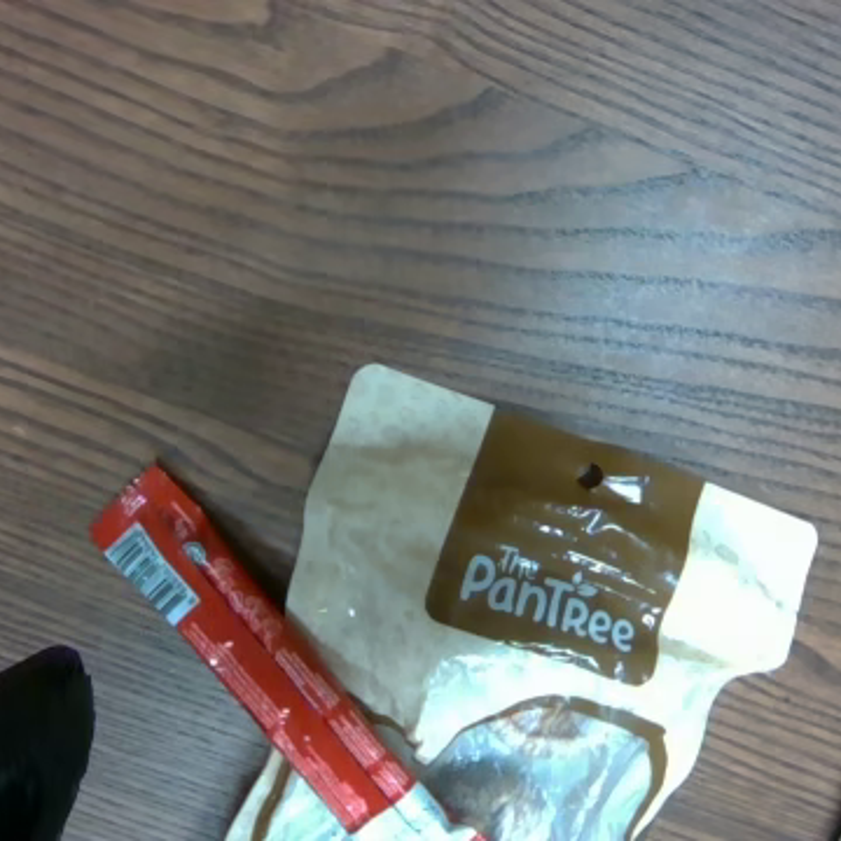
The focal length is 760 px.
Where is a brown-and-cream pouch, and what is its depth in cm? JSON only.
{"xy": [540, 587], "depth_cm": 22.0}
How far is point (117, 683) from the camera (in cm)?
24.7
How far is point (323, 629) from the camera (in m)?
0.229
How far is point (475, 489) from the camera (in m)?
0.224
